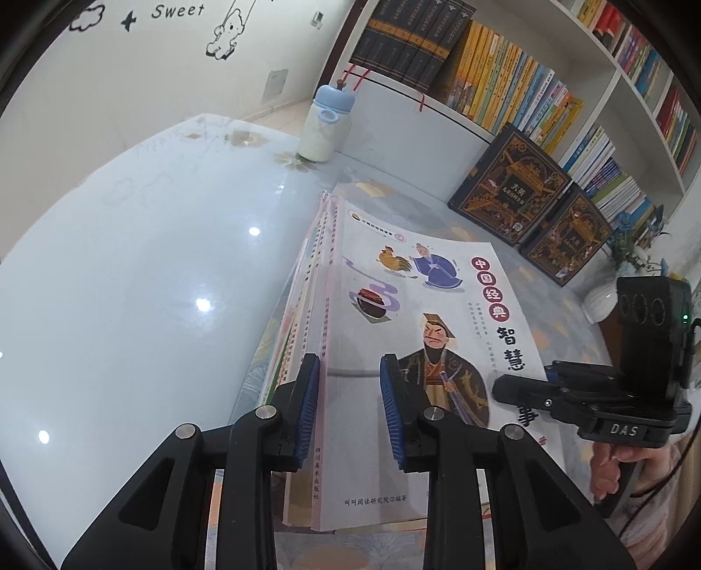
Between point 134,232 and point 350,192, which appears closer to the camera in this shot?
point 134,232

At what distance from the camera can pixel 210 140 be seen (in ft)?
1.241

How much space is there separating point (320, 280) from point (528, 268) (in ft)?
1.884

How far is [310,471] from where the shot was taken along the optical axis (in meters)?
0.099

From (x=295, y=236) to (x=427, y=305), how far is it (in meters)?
0.171

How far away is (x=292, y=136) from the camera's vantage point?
1.596 ft

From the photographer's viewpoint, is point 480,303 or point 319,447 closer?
point 319,447

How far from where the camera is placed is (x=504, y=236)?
0.549m

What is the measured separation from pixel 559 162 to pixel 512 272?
286 mm

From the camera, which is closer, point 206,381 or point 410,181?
point 206,381

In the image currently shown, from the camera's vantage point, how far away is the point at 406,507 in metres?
0.100

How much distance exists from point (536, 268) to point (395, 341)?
604mm

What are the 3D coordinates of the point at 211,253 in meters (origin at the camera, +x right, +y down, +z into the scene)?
(-0.134, -0.038, 0.239)

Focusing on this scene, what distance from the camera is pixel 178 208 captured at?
0.842 feet

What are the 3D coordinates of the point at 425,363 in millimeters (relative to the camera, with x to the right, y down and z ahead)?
(50, 46, 163)

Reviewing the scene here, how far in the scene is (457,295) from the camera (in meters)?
0.212

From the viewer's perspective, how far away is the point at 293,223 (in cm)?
31.0
